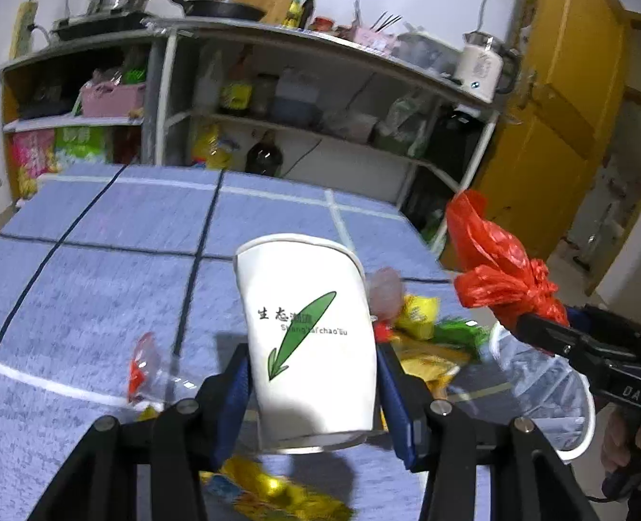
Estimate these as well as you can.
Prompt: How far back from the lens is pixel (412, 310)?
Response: 257 mm.

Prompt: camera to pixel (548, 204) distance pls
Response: 1081 mm.

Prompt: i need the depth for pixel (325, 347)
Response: 98 mm.

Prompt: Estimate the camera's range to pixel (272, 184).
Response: 427 mm.

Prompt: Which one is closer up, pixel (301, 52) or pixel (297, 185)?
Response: Pixel (297, 185).

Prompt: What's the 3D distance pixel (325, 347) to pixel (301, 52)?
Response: 1164 mm.

